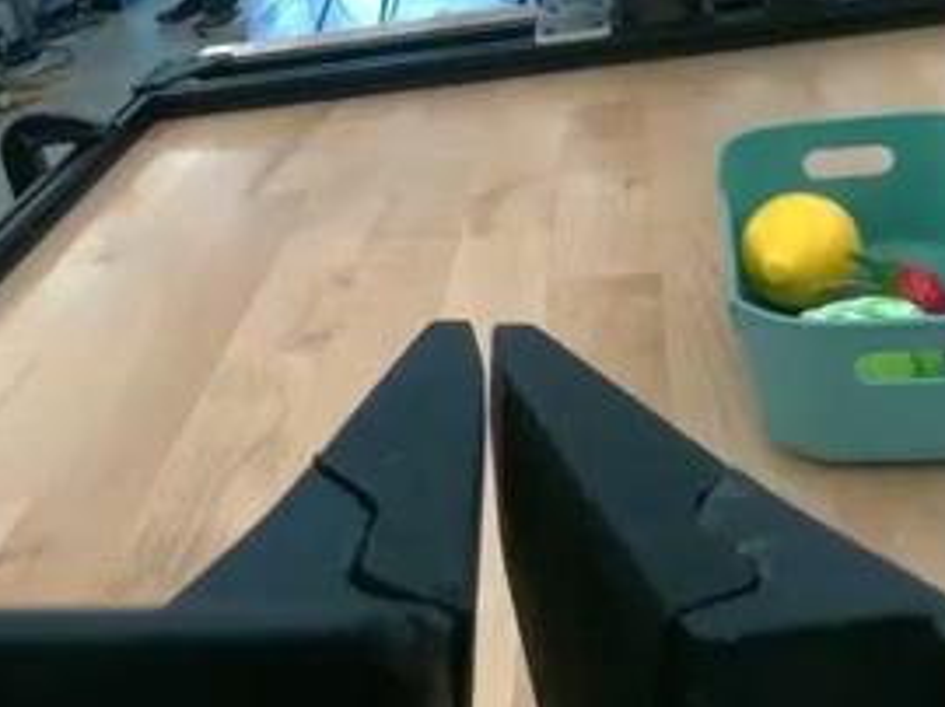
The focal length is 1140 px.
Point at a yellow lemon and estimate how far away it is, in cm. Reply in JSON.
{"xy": [803, 232], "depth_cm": 41.9}
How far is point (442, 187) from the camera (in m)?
0.611
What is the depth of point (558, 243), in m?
0.530
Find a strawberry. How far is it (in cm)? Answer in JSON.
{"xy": [911, 281], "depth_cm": 39.5}
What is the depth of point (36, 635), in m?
0.035
